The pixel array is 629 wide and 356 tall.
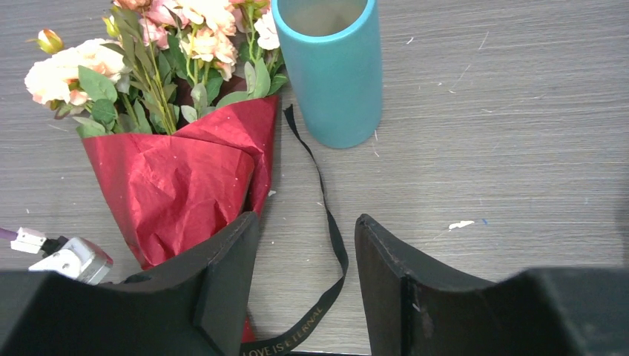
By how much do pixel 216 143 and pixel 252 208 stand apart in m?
0.086

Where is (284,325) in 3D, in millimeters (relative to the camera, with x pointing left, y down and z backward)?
(32, 174, -387)

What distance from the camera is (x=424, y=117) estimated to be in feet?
1.326

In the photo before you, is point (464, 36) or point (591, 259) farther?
point (464, 36)

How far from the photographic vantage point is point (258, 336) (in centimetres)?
38.9

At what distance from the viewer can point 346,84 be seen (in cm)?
25.7

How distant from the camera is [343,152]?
0.411 metres

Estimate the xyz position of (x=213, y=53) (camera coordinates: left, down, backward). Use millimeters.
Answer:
(122, -163, -404)

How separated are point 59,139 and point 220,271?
532 millimetres

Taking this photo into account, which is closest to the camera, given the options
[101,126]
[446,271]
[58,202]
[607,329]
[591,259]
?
[607,329]

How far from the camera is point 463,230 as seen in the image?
1.235 feet

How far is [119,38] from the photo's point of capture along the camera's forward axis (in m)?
0.424

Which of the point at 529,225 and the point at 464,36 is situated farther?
the point at 464,36

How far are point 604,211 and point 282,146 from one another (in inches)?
15.12

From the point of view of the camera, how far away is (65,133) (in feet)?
1.560

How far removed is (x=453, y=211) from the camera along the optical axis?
38.1 cm

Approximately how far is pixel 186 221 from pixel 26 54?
0.420 metres
